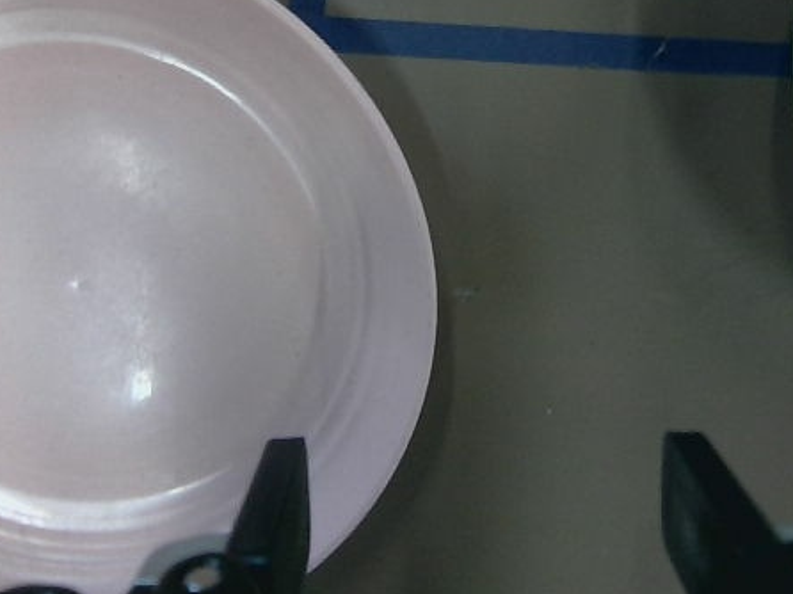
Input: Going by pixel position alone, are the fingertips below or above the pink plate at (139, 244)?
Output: Below.
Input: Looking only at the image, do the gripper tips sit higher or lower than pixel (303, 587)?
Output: Higher.
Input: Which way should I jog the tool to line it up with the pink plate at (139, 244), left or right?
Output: Left.
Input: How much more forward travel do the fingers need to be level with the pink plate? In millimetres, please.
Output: 80 mm.
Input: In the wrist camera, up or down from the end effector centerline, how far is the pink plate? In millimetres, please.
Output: Up by 29 mm.
